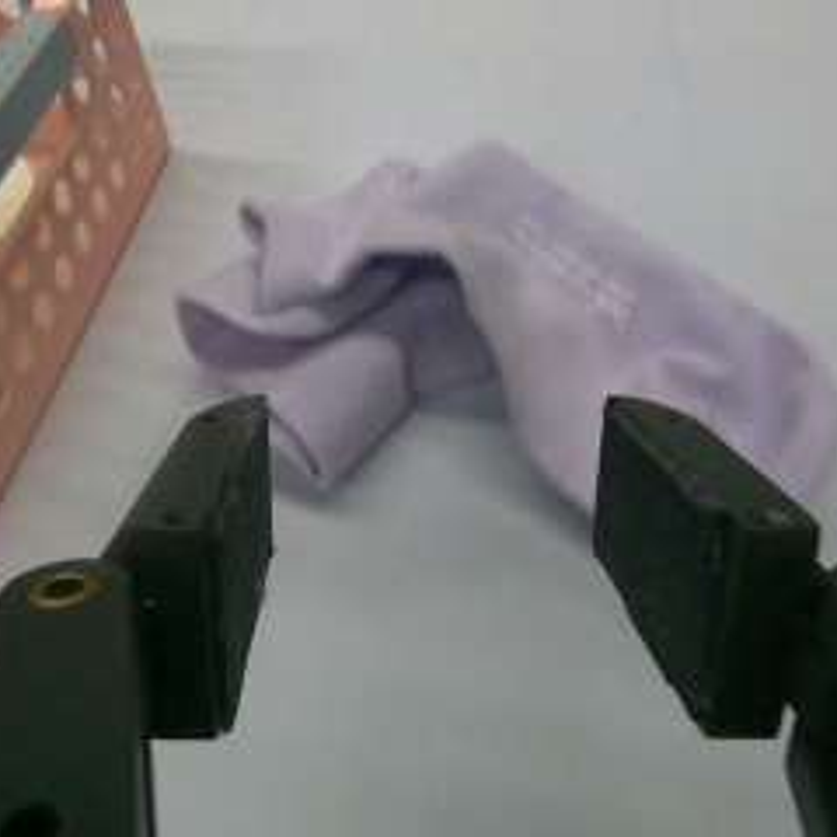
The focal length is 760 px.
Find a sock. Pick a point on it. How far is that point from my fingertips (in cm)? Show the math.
Where the fingertips would meet: at (435, 462), depth ≈ 11.2 cm
Sock: at (545, 315), depth ≈ 21.0 cm
Ahead = object depth - fingertip depth = 21.0 - 11.2 = 9.8 cm
Right of the fingertips ≈ 3.8 cm
Down from the fingertips ≈ -3.5 cm
Total distance = √(ahead² + right² + down²) = √(9.8² + 3.8² + (-3.5)²) = 11.1 cm
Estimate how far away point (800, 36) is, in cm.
27.6
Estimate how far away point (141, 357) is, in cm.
22.9
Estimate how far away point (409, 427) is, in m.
0.204
